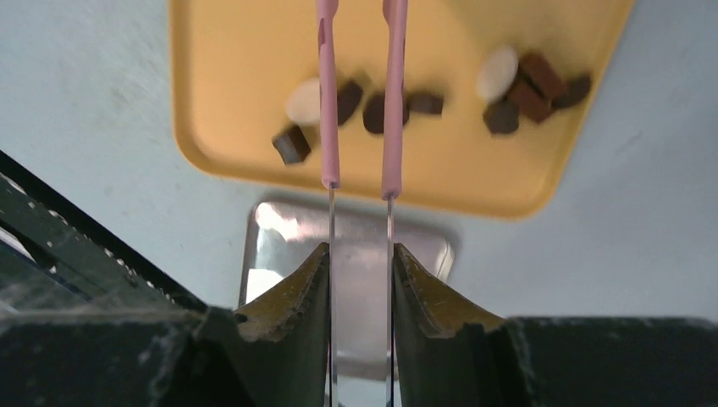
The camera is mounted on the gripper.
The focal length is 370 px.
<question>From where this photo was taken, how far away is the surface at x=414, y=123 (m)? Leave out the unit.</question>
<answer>0.287</answer>
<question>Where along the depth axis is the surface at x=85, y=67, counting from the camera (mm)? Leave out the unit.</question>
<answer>268</answer>
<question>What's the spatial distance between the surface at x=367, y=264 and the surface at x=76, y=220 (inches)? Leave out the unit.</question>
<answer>10.3</answer>
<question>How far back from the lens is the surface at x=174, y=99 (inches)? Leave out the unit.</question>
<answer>10.5</answer>
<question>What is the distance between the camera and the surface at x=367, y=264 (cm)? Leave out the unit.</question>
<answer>34.0</answer>
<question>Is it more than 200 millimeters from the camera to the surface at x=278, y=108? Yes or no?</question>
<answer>Yes.</answer>
